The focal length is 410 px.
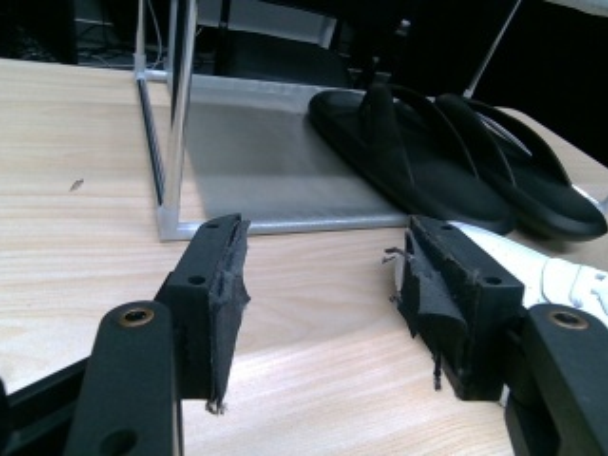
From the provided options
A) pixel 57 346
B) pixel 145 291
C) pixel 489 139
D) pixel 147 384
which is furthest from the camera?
pixel 489 139

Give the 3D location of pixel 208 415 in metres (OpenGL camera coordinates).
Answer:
(-0.046, -0.090, -0.196)

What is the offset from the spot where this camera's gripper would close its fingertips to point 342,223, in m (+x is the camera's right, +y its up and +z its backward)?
(0.025, 0.011, -0.216)

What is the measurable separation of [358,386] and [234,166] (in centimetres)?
21.0

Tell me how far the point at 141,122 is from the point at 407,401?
1.060ft

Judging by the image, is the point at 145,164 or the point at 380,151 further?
the point at 380,151

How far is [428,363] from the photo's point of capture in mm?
254

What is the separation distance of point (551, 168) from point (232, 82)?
358 mm

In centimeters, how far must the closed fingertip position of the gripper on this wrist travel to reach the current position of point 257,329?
14.1

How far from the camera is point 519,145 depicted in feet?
1.56

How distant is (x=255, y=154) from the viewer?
14.84 inches

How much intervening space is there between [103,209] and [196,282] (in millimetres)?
238

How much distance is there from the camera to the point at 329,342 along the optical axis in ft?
0.81

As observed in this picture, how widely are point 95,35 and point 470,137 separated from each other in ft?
7.13

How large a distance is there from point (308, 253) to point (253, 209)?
0.178 ft

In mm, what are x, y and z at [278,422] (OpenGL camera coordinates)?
(-13, -96, -202)

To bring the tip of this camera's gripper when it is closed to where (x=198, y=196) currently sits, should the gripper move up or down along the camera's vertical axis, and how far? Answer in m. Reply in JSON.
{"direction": "up", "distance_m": 0.032}

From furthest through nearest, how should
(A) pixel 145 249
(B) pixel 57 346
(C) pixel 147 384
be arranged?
(A) pixel 145 249 > (B) pixel 57 346 > (C) pixel 147 384

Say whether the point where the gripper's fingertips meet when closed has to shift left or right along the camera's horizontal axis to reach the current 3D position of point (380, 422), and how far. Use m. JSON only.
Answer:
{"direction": "right", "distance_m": 0.035}

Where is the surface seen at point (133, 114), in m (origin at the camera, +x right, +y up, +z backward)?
(-0.162, 0.108, -0.386)

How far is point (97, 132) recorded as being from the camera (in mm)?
351

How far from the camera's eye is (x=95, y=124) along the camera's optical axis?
14.14 inches

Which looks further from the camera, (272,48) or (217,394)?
(272,48)

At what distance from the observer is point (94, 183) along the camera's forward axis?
0.30m

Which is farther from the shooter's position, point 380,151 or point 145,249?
point 380,151

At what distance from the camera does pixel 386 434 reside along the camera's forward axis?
212 mm

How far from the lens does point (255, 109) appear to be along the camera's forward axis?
44.8cm
